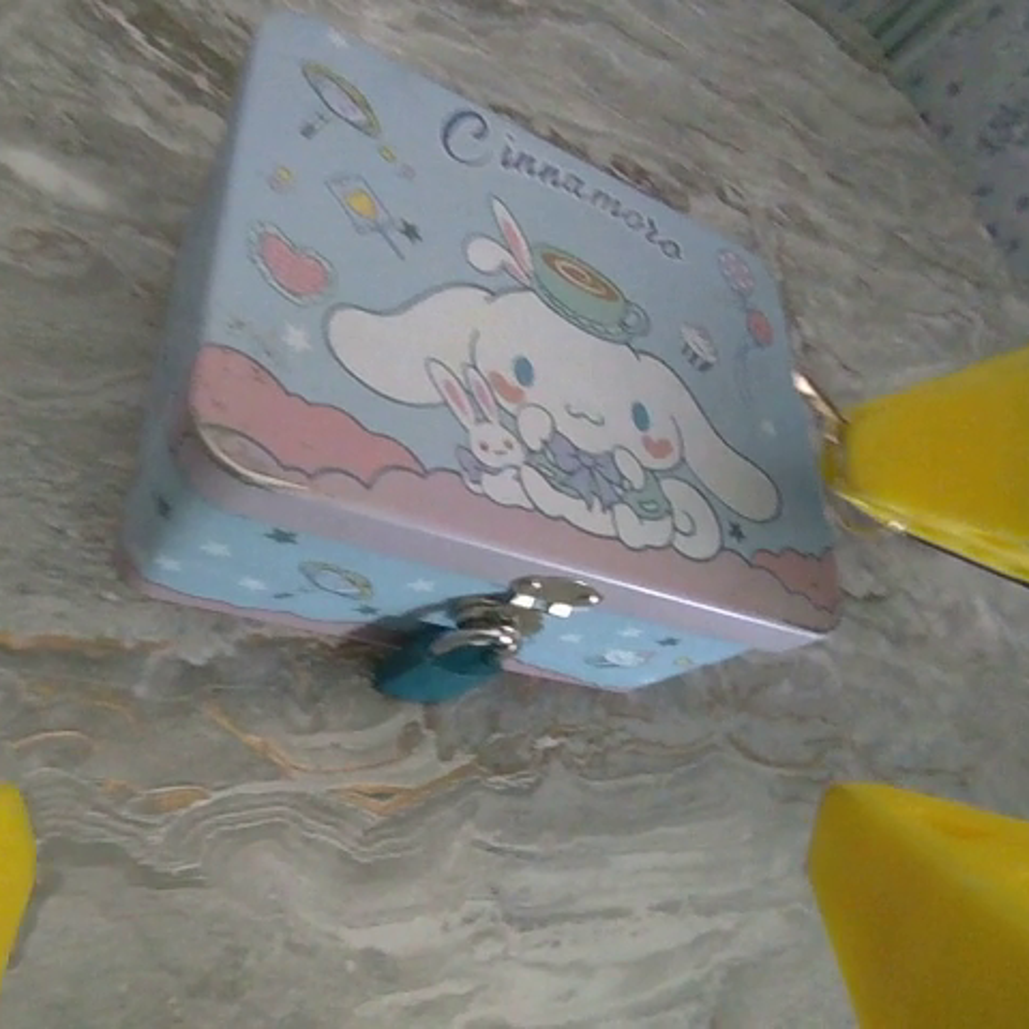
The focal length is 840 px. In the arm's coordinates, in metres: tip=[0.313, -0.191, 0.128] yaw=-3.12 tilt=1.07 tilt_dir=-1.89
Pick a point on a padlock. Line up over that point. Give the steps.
Padlock: at (436, 657)
Going straight down, the gripper lands at: (135, 899)
Error right in the image ≈ 0.054 m
Error up in the image ≈ 0.054 m
Image right, in the arm's axes = (cos(yaw), sin(yaw)) = (cos(-3.12), sin(-3.12)) = (-1.000, -0.022)
Image up, in the arm's axes = (-sin(yaw), cos(yaw)) = (0.022, -1.000)
Move = error right × image right + error up × image up = 0.054 × (-1.000, -0.022) + 0.054 × (0.022, -1.000) = (-0.053, -0.055) m
New position = tip + move = (0.313, -0.191) + (-0.053, -0.055) = (0.260, -0.246) m
Distance to move = √((-0.053)² + (-0.055)²) = 0.076 m
Lined up already (within 0.02 m)? 0.076 ≥ 0.02, so no
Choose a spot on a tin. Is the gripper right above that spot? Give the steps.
Tin: at (528, 322)
Going straight down, the gripper lands at: (135, 899)
Error right in the image ≈ 0.047 m
Error up in the image ≈ 0.115 m
Image right, in the arm's axes = (cos(yaw), sin(yaw)) = (cos(-3.12), sin(-3.12)) = (-1.000, -0.022)
Image up, in the arm's axes = (-sin(yaw), cos(yaw)) = (0.022, -1.000)
Move = error right × image right + error up × image up = 0.047 × (-1.000, -0.022) + 0.115 × (0.022, -1.000) = (-0.044, -0.116) m
New position = tip + move = (0.313, -0.191) + (-0.044, -0.116) = (0.269, -0.307) m
Distance to move = √((-0.044)² + (-0.116)²) = 0.124 m
Lined up (within 0.02 m)? 0.124 ≥ 0.02, so no
